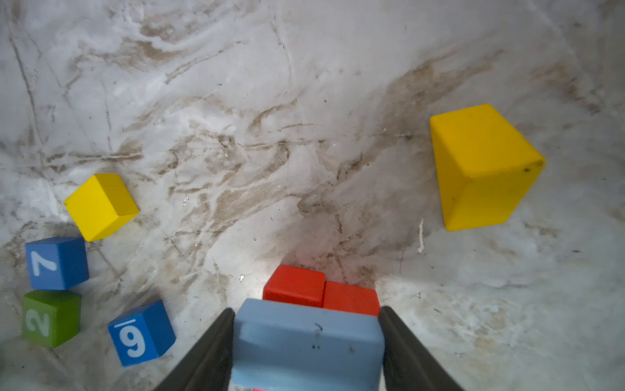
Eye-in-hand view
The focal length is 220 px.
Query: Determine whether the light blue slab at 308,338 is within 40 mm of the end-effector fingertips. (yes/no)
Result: yes
